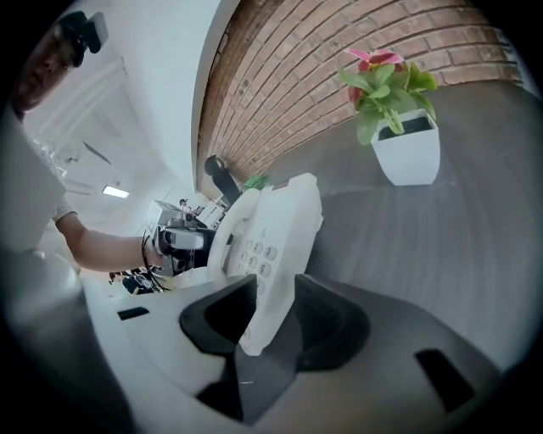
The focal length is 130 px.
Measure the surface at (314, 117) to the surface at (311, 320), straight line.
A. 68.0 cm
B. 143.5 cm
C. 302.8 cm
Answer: A
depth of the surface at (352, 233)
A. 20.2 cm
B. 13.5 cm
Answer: B
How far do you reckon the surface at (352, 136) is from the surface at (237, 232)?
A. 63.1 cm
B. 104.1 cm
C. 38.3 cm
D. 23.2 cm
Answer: C
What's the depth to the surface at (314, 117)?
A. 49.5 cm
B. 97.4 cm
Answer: A
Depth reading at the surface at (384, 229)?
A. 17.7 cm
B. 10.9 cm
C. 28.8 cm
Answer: B
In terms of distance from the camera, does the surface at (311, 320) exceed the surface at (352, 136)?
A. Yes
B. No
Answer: B
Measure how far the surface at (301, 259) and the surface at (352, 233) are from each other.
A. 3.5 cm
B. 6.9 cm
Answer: B
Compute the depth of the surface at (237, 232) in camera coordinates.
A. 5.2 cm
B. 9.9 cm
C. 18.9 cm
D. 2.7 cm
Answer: C
